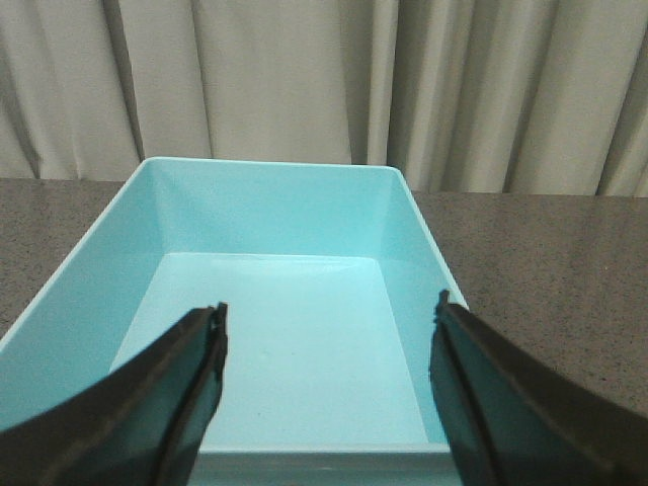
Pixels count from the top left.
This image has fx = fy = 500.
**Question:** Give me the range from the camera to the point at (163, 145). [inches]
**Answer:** 24.9in.

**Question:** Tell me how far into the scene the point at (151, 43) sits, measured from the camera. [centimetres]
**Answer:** 57.2cm.

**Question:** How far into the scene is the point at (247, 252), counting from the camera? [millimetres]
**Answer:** 508mm.

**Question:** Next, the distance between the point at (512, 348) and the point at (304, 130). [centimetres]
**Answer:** 57.7cm.

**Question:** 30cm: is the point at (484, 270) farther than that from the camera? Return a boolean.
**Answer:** True

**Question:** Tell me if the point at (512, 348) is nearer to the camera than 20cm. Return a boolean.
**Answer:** True

